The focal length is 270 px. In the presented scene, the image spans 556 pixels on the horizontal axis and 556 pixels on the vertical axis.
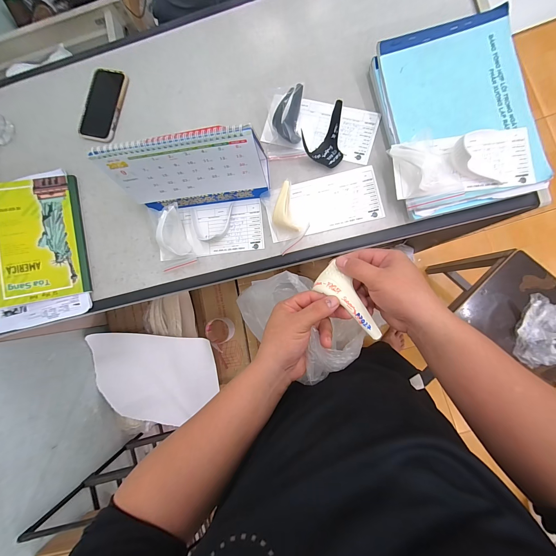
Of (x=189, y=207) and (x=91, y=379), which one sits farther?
(x=91, y=379)

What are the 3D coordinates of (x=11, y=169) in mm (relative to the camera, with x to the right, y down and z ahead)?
(-596, -244, 592)

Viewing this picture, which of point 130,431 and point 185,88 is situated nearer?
point 185,88

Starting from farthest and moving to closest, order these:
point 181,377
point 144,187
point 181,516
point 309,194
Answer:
point 181,377
point 309,194
point 144,187
point 181,516

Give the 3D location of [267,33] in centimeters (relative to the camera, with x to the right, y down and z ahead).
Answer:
(-2.2, -48.5, 52.6)

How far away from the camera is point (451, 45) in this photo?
0.438 meters

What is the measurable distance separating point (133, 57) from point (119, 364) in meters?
0.837

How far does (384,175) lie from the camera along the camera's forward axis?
487mm

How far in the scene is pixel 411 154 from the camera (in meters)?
0.408

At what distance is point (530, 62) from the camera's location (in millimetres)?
1085

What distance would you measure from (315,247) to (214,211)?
0.211 metres

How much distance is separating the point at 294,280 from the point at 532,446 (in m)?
0.307

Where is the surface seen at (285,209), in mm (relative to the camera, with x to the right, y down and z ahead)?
(14, -119, 459)

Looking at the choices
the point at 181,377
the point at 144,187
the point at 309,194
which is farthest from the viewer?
the point at 181,377

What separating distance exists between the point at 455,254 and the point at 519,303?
20.25 inches

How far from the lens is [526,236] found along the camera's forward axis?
110.7 cm

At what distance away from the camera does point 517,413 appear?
23.4 cm

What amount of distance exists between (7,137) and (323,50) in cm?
70.5

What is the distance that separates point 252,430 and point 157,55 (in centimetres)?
71.0

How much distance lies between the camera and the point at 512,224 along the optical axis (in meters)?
1.103

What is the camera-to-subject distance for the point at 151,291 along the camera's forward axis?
532mm

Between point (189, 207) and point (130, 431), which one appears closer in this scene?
point (189, 207)

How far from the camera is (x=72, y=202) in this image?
54.9cm
